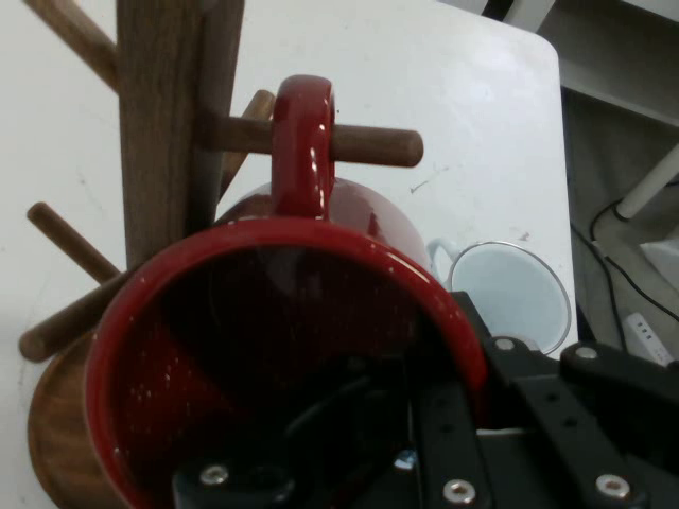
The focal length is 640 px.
**Let me know the depth of the white mug seen at [508, 296].**
17.6 inches

**What's the depth to the spot at [61, 360]?**
14.4 inches

**What distance separates the spot at [347, 34] from the camera?**
23.9 inches

**the spot at [647, 82] further from lens than the spot at [77, 382]
Answer yes or no.**
Yes

